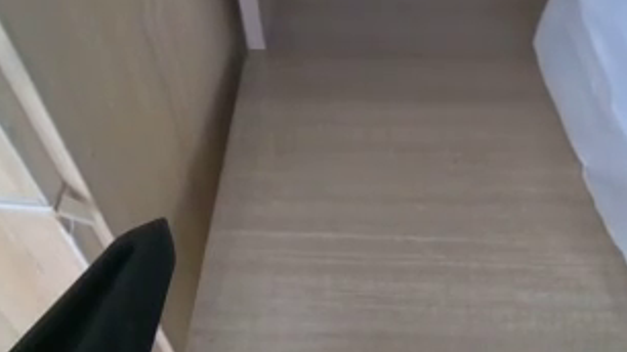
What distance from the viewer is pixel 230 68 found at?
1.938ft

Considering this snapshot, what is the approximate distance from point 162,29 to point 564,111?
282mm

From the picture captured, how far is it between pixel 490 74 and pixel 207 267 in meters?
0.280

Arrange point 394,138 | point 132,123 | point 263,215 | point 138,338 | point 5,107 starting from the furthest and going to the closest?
point 394,138 → point 263,215 → point 132,123 → point 5,107 → point 138,338

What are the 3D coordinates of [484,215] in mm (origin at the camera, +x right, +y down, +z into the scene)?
(118, 29, 470)

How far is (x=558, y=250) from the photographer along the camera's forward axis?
44.8cm

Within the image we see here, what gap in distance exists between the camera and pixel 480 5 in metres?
0.626

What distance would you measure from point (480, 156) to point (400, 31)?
154 mm

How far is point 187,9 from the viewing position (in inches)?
19.49

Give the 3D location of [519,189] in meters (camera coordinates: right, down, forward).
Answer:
(0.146, 0.010, 0.484)

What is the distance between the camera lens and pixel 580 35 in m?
0.472

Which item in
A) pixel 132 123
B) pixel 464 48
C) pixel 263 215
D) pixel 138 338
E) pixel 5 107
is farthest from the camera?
pixel 464 48

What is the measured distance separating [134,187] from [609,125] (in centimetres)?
30.3

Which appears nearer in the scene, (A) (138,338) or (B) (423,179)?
(A) (138,338)

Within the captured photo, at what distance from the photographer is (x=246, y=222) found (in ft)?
1.568

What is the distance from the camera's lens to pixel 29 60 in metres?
0.315

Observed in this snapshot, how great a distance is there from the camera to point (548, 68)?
517mm

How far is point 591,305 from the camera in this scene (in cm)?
42.0

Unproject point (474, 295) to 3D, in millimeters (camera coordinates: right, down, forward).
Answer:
(103, 78, 429)

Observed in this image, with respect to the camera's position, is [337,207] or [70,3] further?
[337,207]

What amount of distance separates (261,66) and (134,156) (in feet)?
0.608

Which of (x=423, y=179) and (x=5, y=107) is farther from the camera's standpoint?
(x=423, y=179)

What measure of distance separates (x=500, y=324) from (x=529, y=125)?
17.8cm
